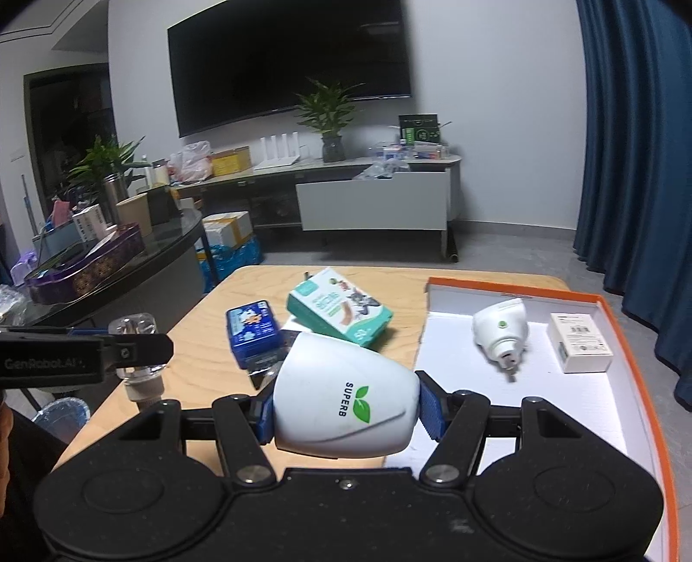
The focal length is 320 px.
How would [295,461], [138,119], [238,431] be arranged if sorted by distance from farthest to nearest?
[138,119] > [295,461] > [238,431]

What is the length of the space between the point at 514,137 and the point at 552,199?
1.315 ft

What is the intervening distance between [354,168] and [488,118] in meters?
0.756

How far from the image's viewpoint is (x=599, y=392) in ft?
0.783

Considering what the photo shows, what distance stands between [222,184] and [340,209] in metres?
0.652

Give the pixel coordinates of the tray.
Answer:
(577, 410)

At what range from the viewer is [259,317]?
36.1cm

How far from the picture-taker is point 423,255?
1.428m

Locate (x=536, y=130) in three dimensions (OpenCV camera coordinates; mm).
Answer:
(953, -875, 1244)

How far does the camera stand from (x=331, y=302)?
13.51 inches

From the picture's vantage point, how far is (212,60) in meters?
1.299

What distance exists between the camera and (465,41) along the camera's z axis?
3.580ft

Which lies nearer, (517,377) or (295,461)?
(295,461)

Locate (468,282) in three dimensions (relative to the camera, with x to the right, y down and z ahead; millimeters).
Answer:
(142, -25, 362)

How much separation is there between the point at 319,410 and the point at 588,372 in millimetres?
306

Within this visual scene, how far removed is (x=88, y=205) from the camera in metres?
0.618

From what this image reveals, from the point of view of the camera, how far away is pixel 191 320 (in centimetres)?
42.1

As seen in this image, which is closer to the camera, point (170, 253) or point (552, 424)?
point (552, 424)
